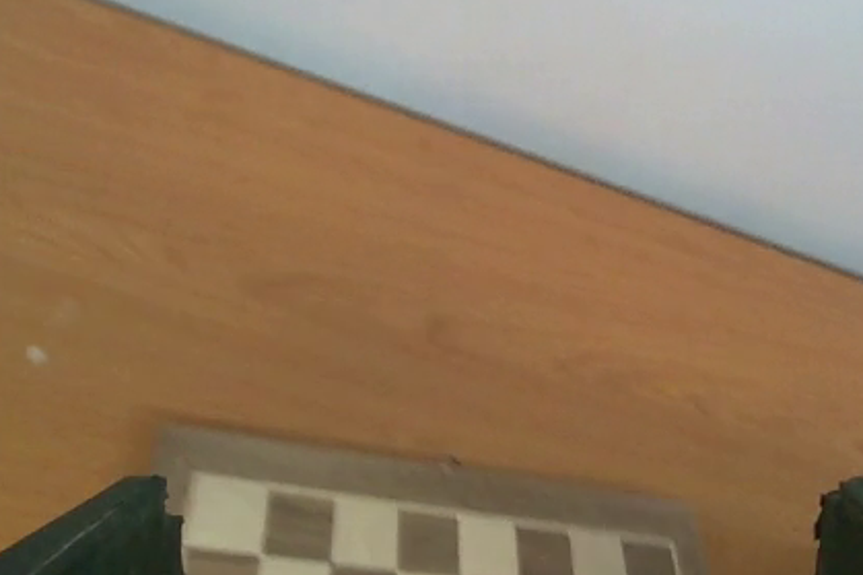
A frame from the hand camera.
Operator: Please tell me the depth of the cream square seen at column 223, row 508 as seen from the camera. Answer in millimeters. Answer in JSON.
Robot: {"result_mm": 348}
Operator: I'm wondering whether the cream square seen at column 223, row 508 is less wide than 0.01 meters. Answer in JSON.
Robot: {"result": false}
